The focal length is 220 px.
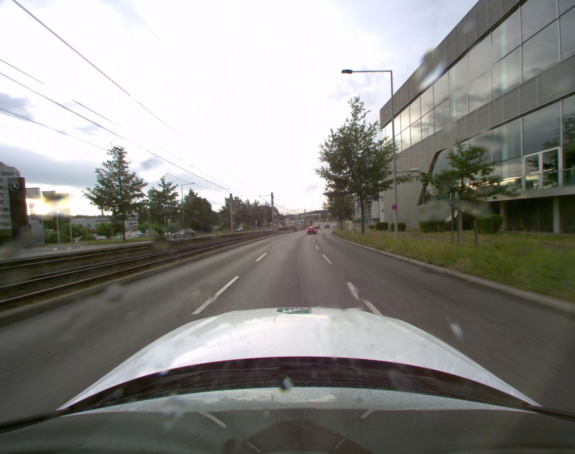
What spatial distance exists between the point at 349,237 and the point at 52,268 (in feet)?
68.7

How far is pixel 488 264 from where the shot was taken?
587 centimetres

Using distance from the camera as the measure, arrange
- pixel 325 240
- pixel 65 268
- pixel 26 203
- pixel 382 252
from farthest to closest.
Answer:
pixel 26 203 → pixel 325 240 → pixel 382 252 → pixel 65 268

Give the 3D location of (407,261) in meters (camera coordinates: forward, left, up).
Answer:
(8.93, -4.81, -1.49)

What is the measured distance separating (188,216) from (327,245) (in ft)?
136

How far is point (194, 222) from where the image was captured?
50.8 meters

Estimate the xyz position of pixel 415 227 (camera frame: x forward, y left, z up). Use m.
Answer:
(32.52, -18.77, -0.33)

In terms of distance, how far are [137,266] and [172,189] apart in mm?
35969

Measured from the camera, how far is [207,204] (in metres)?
60.2

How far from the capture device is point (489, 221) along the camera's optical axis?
50.8 ft

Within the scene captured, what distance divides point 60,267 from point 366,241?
1647 cm

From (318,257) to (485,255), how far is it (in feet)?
20.0

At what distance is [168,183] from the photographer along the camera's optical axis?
41.1 metres

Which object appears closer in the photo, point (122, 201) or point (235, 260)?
point (235, 260)

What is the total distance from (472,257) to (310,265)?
512 cm

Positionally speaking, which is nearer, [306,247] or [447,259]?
[447,259]

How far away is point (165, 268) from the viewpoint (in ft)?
25.7

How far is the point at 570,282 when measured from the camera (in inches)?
157

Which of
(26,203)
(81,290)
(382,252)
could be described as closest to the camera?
(81,290)

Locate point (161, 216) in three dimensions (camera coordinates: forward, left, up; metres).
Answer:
(39.83, 24.09, 1.73)

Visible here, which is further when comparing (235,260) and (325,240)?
(325,240)

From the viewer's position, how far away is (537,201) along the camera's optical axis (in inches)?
669

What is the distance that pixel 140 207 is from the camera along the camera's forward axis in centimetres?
3165
